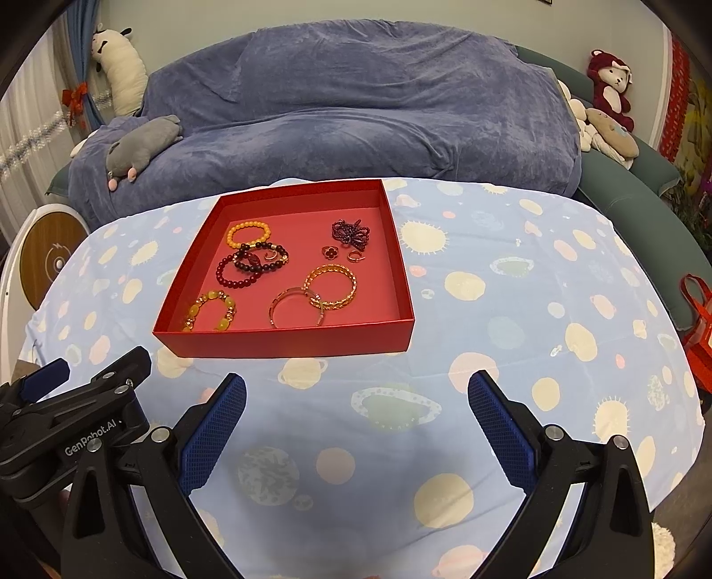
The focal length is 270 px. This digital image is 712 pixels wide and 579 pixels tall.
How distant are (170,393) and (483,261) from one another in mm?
383

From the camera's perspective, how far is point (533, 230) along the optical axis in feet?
1.180

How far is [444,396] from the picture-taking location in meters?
0.216

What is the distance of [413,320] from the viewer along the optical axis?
206 mm

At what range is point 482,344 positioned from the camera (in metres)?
0.245

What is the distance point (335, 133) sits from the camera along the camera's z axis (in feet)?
2.534

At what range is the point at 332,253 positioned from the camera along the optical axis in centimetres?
32.9

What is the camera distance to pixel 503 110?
0.822 m

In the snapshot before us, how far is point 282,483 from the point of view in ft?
0.569

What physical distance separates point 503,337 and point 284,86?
50.06 inches

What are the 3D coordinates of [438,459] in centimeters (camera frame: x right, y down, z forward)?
(6.3, 12.4, 18.2)

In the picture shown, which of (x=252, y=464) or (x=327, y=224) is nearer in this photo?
(x=252, y=464)

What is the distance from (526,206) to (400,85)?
91.0 cm

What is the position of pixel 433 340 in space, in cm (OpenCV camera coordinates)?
(7.1, 3.9, 25.0)

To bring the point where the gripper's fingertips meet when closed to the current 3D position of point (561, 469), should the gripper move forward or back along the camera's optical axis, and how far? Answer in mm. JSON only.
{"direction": "back", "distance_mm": 85}

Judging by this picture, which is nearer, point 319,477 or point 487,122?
point 319,477

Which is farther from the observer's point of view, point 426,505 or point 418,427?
point 418,427

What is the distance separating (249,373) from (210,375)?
0.139 ft

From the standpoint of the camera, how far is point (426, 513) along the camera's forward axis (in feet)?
0.507

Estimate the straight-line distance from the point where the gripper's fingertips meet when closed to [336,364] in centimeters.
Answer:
11.4

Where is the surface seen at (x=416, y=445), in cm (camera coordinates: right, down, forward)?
(4.6, 11.4, 19.1)

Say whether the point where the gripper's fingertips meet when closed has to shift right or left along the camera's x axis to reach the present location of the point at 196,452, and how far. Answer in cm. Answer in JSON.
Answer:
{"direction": "left", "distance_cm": 4.7}

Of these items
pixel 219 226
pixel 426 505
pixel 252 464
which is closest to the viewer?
pixel 426 505

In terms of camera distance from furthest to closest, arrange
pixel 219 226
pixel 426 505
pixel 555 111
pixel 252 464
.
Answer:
pixel 555 111 → pixel 219 226 → pixel 252 464 → pixel 426 505

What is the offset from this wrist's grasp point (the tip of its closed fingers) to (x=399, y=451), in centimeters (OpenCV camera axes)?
(3.2, 8.1, 6.0)

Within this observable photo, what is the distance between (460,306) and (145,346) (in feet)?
1.179

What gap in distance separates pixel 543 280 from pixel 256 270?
0.355 m
